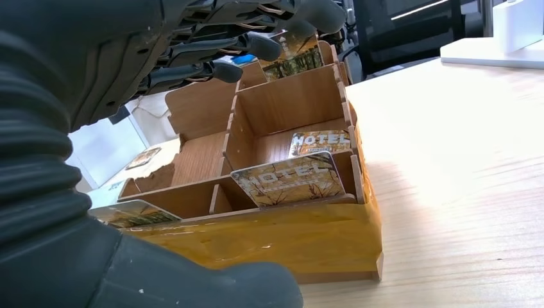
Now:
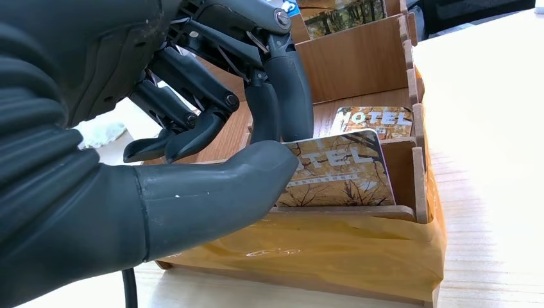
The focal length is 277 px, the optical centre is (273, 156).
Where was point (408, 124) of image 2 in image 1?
[348, 142]
